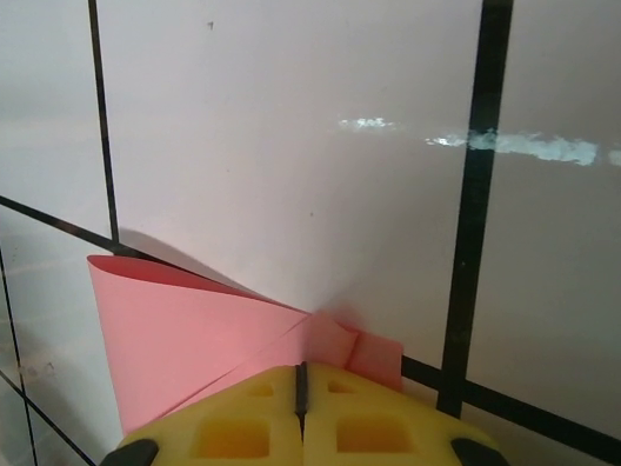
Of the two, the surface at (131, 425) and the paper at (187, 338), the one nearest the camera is the paper at (187, 338).
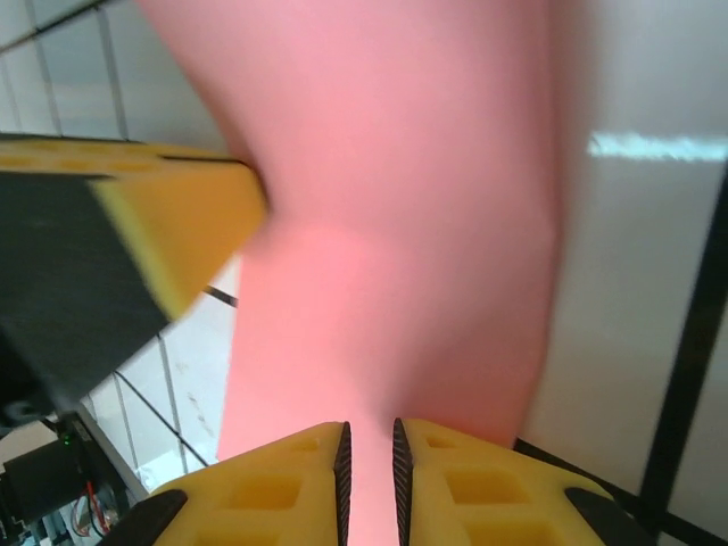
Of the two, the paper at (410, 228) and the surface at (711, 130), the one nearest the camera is the surface at (711, 130).
